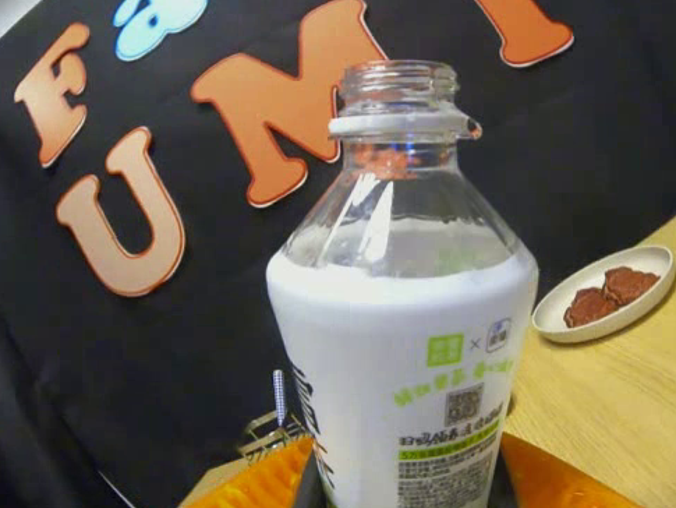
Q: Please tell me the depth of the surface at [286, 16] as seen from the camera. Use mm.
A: around 720 millimeters
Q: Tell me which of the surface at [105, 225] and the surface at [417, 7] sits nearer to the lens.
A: the surface at [417, 7]
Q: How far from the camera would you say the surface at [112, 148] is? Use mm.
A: around 796 millimeters
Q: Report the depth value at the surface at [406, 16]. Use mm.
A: around 685 millimeters
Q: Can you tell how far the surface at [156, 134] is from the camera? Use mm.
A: around 769 millimeters
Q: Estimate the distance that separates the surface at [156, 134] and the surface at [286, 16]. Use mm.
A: around 338 millimeters
